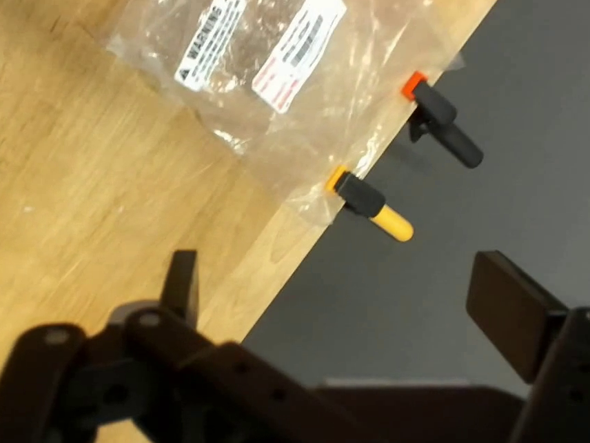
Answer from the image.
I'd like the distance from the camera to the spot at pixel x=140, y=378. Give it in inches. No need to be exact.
4
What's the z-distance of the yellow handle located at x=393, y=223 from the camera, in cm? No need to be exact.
63
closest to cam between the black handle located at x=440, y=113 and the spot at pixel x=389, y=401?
spot at pixel x=389, y=401
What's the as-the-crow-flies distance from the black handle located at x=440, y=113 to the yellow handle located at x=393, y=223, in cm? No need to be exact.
15
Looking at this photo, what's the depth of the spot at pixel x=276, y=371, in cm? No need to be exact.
9
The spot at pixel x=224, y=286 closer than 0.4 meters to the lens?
no
